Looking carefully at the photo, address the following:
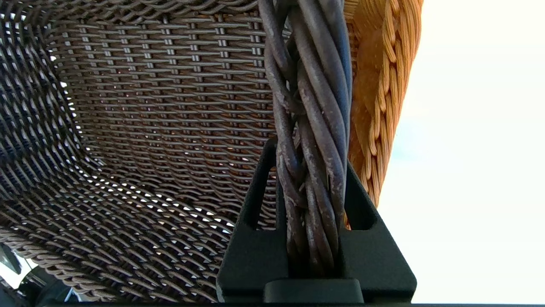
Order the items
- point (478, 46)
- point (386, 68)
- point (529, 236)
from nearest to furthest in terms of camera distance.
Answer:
point (386, 68) < point (478, 46) < point (529, 236)

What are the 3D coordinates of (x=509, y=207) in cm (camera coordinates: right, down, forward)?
(20.8, 4.6, 24.1)

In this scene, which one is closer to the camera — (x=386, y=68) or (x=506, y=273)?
(x=386, y=68)

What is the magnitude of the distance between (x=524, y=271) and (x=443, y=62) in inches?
8.24

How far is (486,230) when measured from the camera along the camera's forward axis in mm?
256

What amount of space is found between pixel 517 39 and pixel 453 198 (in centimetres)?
13.9

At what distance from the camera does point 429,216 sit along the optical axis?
10.88 inches

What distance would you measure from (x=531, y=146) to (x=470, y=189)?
0.182ft

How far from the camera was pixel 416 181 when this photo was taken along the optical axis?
26.8cm

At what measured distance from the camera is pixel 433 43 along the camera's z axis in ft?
0.724

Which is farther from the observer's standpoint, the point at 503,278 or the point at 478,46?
the point at 503,278

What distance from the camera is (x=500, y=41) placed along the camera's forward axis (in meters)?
0.202

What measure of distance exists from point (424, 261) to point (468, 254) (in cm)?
4.3

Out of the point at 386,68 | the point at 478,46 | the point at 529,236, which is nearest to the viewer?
the point at 386,68

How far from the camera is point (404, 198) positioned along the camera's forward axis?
28.0cm

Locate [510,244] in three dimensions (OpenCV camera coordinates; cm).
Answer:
(21.8, 8.2, 25.2)

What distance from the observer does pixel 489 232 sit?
0.256 meters

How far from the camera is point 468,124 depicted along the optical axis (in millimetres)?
231

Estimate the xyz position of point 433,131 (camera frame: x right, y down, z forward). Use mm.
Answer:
(144, -21, 245)

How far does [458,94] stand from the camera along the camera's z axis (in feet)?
0.742

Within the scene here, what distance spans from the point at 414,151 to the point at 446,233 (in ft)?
0.307

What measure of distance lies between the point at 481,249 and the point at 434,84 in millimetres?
169

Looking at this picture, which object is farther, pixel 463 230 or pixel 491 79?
pixel 463 230
